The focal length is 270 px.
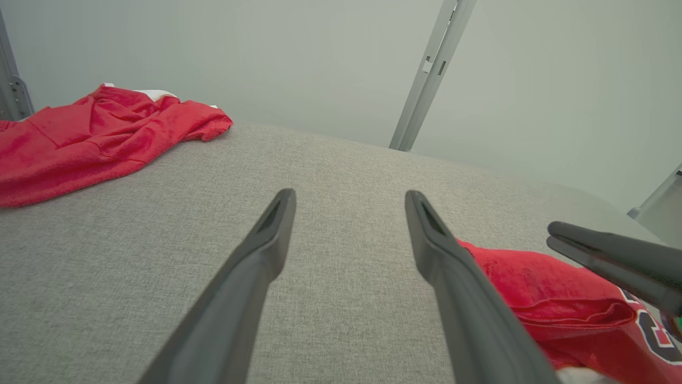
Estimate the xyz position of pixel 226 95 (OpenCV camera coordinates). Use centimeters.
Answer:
(-29.4, -24.7, 68.4)

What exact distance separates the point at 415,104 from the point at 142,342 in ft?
2.417

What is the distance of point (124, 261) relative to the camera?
0.618 feet

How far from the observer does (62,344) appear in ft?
0.472

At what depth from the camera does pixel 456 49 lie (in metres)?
0.664

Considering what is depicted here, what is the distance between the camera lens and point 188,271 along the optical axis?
0.195 meters

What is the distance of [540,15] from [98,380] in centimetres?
94.3

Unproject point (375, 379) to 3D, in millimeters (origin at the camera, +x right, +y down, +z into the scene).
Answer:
(22, 120, 174)

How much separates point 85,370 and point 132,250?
0.265 feet

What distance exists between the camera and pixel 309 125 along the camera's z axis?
0.744 m

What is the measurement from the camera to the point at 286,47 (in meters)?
0.630

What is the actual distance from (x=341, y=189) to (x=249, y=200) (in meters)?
0.105

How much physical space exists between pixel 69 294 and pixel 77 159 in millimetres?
118

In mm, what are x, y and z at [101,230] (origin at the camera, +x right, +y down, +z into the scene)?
(-185, 29, 202)

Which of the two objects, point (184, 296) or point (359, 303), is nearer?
point (184, 296)

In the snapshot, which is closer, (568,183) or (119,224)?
(119,224)

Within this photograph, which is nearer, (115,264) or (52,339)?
(52,339)

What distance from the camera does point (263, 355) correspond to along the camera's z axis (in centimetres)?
16.8

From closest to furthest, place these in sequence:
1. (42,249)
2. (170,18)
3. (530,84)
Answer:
(42,249)
(170,18)
(530,84)

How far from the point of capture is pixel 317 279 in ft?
0.712

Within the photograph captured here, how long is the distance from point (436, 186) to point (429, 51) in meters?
0.444

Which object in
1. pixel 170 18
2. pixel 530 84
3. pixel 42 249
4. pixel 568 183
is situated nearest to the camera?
pixel 42 249

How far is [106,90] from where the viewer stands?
0.953ft
